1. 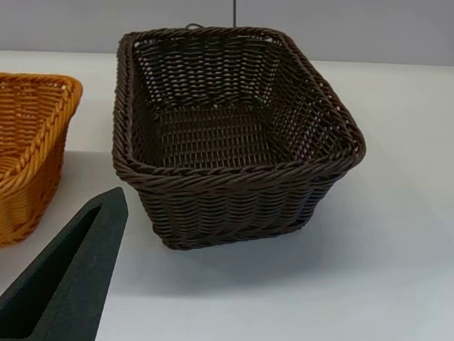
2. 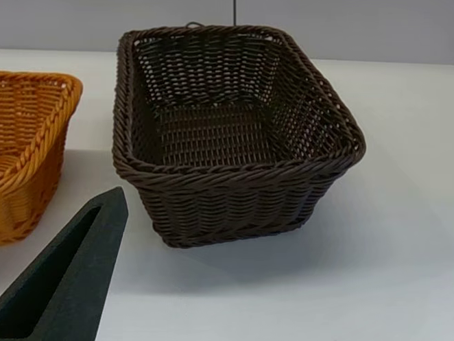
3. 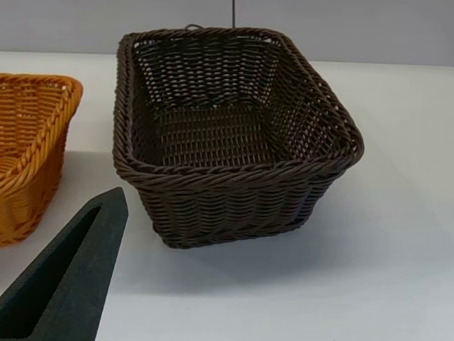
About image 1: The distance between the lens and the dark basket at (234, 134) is 53.2 cm.
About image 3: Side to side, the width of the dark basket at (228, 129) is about 19.8 cm.
